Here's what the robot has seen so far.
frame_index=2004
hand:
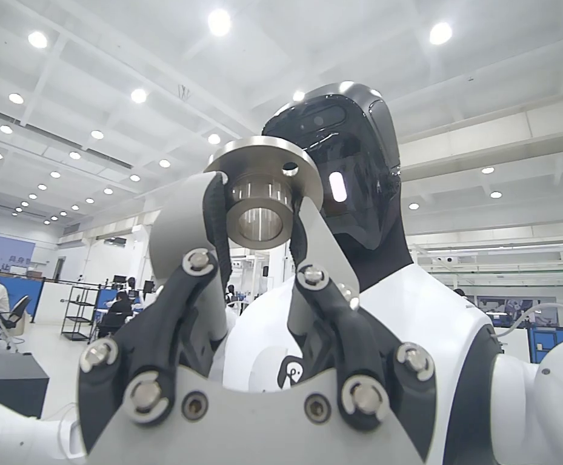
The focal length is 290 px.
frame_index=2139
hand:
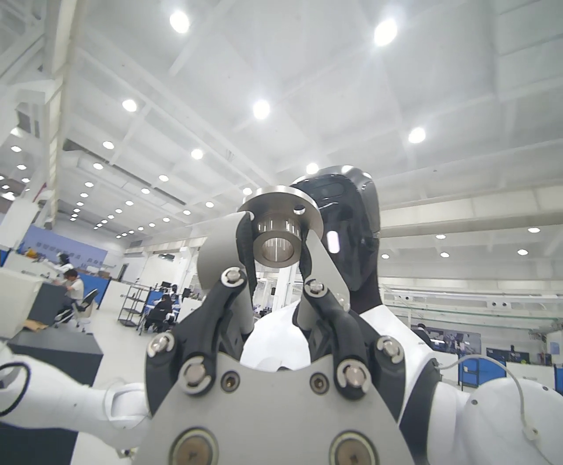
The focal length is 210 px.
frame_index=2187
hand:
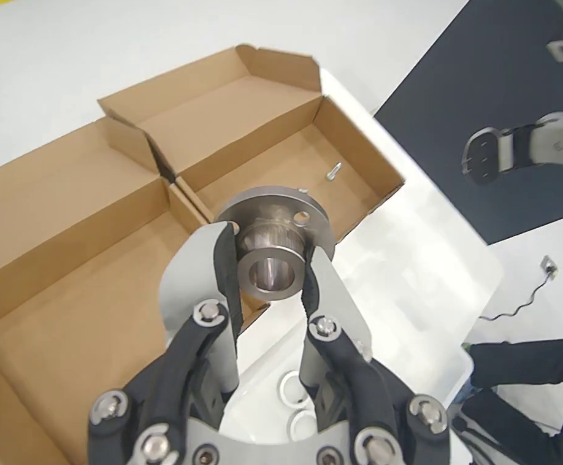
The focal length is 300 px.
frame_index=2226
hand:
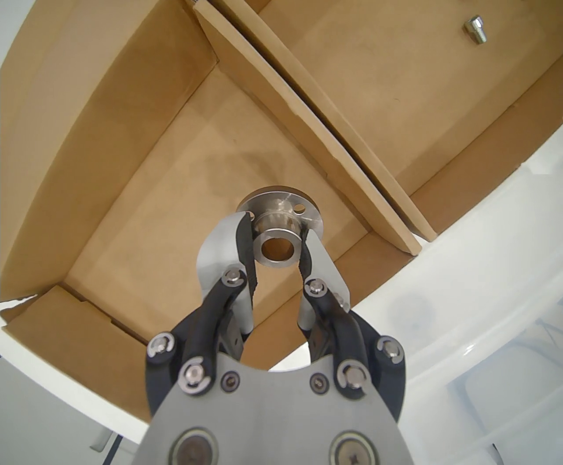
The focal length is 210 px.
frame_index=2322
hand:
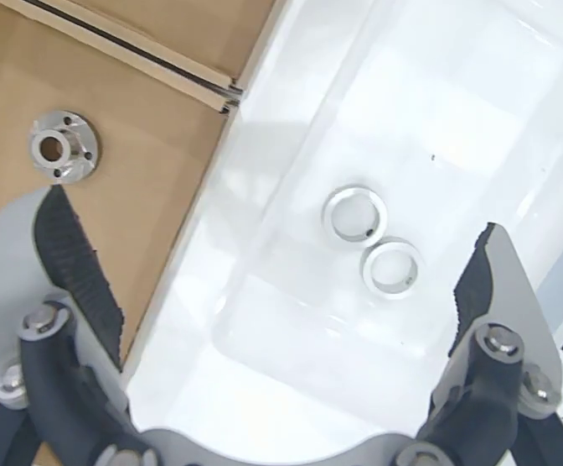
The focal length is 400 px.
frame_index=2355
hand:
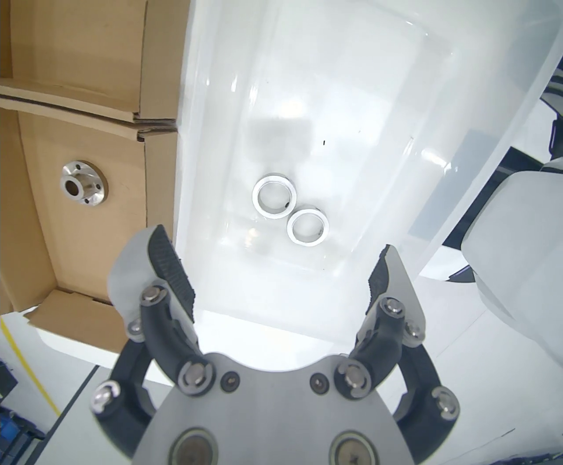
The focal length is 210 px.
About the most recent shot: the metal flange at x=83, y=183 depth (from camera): 0.23 m
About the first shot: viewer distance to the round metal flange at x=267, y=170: 0.12 m
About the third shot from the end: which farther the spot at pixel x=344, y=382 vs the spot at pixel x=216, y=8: the spot at pixel x=216, y=8
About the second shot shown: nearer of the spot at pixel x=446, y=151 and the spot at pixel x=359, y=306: the spot at pixel x=359, y=306
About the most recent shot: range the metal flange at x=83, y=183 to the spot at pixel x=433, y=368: 0.34 m
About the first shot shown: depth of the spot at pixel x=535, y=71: 3.16 m
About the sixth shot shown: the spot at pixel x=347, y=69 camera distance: 0.18 m
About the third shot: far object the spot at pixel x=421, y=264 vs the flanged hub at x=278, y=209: the spot at pixel x=421, y=264
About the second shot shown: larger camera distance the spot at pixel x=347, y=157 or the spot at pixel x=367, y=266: the spot at pixel x=347, y=157
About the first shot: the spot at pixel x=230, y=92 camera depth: 3.58 m
